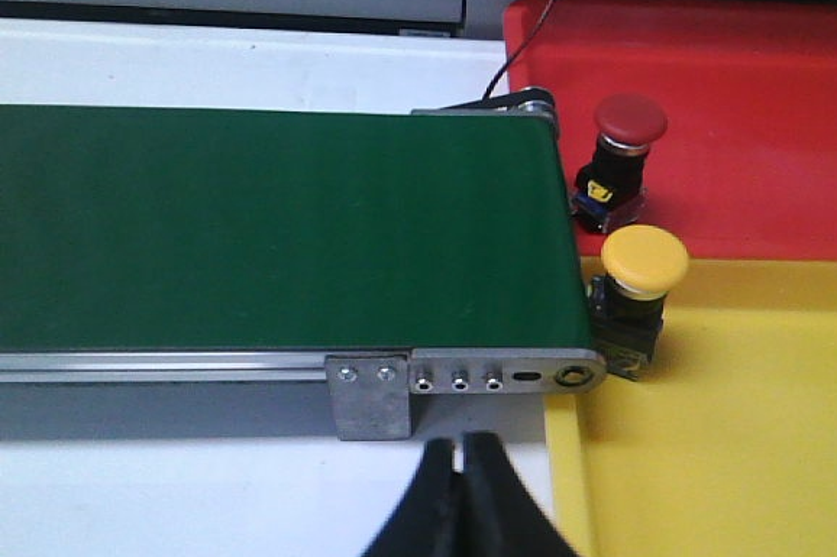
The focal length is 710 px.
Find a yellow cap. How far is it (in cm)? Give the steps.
Pixel: (645, 256)
Edges: (615, 230), (674, 285)
Apparent size = √((674 − 615)² + (285 − 230)²) = 81 px
True size ≈ 3.6 cm
Distance from the camera = focal length × true size / apparent size = 710 × 3.6 / 81 = 31.6 cm
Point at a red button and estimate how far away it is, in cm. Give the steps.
Pixel: (632, 119)
Edges: (595, 120), (666, 120)
Apparent size = 666 − 595 = 71 px
True size ≈ 3.7 cm
Distance from the camera = focal length × true size / apparent size = 710 × 3.7 / 71 = 37.0 cm
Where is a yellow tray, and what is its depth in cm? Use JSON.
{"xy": [742, 488], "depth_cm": 32.8}
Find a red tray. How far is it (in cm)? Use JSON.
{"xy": [789, 155], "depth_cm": 48.3}
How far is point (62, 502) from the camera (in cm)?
31.1
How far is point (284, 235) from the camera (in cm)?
31.8
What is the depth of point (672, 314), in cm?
38.9
